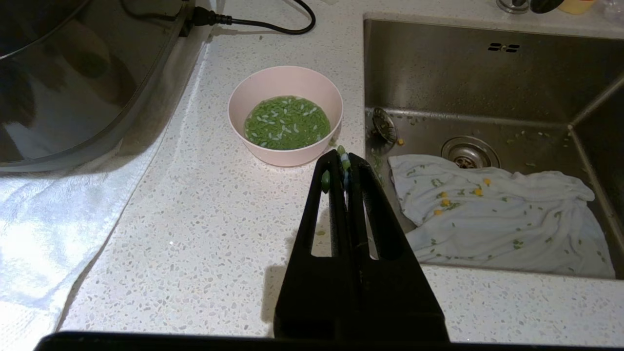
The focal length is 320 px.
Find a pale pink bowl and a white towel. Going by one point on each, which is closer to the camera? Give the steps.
Pale pink bowl: at (280, 81), depth ≈ 37.5 cm
White towel: at (499, 220), depth ≈ 54.5 cm
Compare the depths: 37.5 < 54.5
Closer to the camera: pale pink bowl
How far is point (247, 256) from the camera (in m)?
0.29
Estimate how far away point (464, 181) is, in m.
0.58
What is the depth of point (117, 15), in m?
0.26
